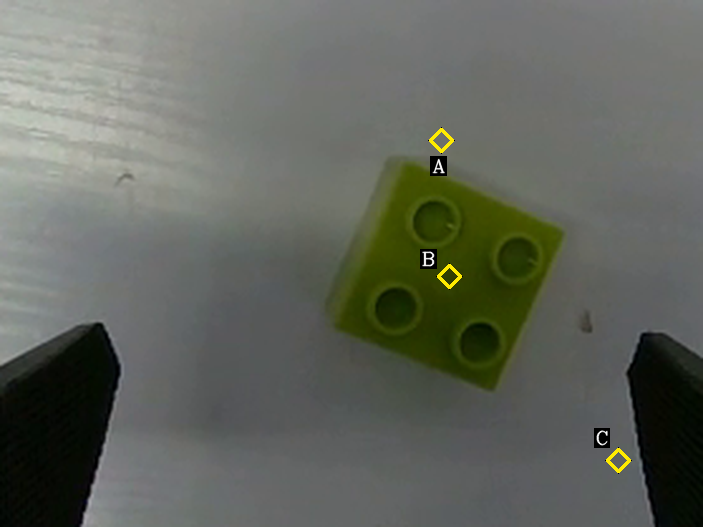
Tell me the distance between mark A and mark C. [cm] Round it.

About 7 cm.

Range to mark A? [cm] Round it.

About 18 cm.

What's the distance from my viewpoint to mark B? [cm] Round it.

About 17 cm.

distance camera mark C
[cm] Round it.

About 20 cm.

